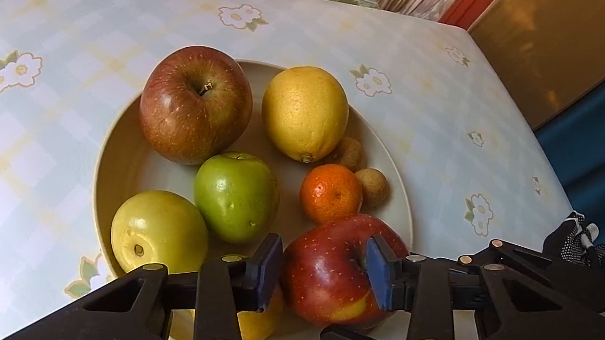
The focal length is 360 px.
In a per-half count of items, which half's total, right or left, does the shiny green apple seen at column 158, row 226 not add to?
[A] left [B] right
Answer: [B]
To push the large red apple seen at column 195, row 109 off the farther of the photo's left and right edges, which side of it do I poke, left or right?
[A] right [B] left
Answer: [B]
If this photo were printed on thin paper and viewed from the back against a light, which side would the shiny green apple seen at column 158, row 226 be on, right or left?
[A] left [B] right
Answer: [B]
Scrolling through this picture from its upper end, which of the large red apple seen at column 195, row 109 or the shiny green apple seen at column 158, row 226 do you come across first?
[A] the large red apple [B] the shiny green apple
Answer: [A]
